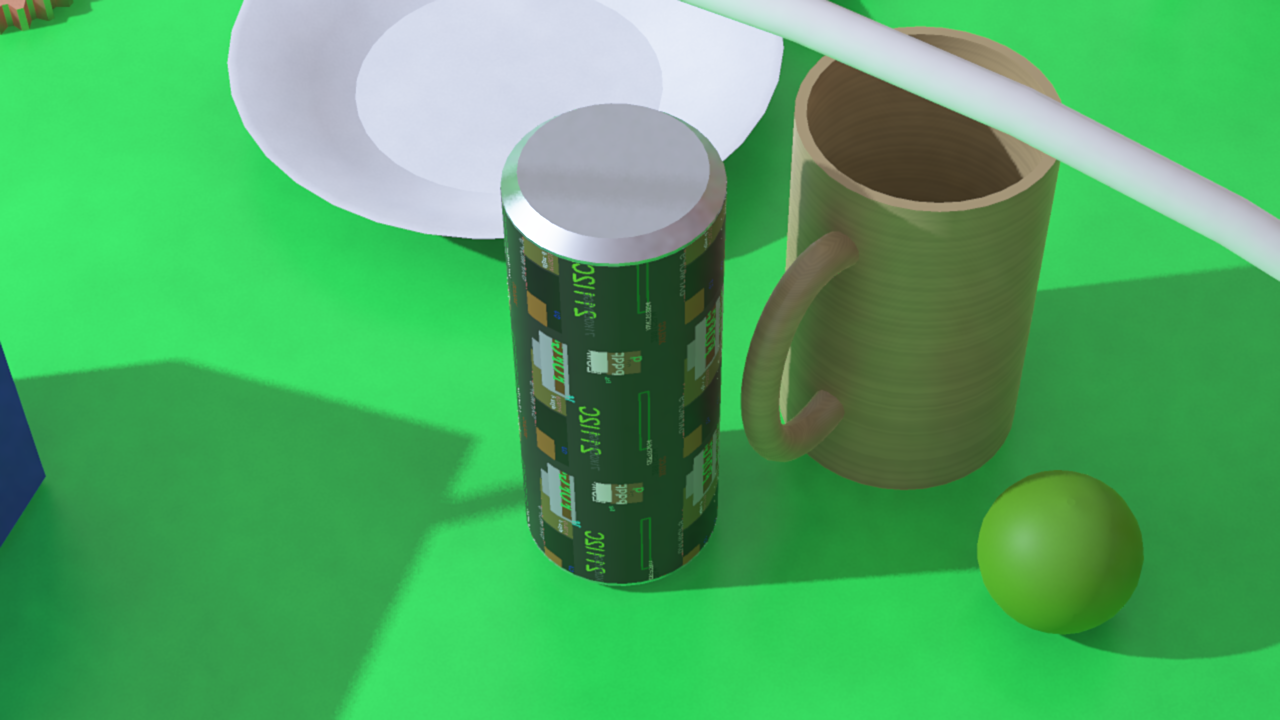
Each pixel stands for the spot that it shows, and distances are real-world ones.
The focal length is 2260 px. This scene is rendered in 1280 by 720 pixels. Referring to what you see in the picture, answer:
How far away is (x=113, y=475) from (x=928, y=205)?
0.808 feet

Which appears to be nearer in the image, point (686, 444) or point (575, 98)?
point (686, 444)

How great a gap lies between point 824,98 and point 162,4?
11.14 inches

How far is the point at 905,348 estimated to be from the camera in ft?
1.929

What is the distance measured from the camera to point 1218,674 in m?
0.592

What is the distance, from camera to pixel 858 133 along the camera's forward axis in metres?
0.614

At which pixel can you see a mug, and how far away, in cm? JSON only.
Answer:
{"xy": [900, 278], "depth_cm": 56.9}

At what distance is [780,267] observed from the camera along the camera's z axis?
2.261 feet

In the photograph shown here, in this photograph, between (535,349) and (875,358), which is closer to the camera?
(535,349)

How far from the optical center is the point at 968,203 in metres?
0.551

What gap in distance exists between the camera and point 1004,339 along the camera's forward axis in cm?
59.8

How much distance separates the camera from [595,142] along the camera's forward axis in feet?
1.747

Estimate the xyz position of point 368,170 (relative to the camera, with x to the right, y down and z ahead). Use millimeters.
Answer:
(-85, -59, 705)

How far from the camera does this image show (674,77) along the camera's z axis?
0.737 m

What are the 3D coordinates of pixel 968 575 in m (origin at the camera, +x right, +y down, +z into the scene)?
(0.089, 0.058, 0.613)

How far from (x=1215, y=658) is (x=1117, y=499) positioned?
5.3cm

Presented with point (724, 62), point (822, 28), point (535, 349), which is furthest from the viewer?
point (724, 62)

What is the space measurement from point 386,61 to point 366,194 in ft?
0.251
